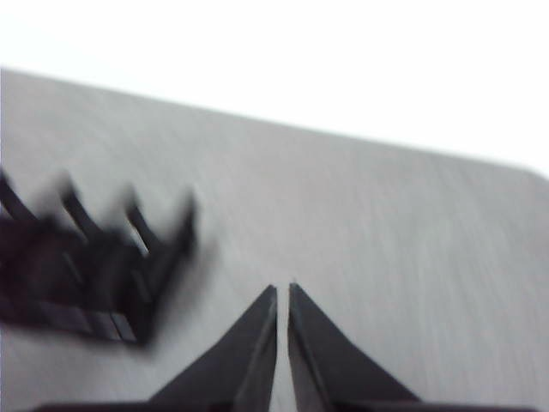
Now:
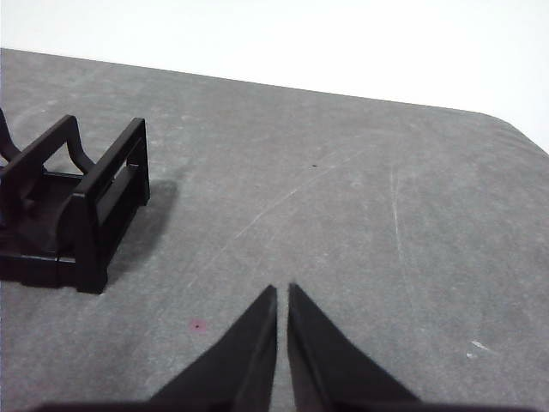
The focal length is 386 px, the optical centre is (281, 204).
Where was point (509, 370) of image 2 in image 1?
out of view
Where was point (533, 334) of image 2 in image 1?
out of view
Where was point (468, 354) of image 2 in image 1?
out of view
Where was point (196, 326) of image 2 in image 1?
hidden
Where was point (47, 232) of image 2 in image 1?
[109, 289]
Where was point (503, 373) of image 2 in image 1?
out of view
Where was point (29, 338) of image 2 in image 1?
[91, 390]
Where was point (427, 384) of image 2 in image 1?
out of view
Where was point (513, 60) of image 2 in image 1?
out of view
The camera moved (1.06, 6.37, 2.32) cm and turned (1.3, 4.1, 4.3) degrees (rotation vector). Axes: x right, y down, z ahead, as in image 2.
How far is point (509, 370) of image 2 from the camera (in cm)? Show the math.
In image 1: out of view, so can't triangulate
Depth ≈ 25.6 cm
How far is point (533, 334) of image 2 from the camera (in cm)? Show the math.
In image 1: out of view, so can't triangulate
Depth ≈ 28.5 cm
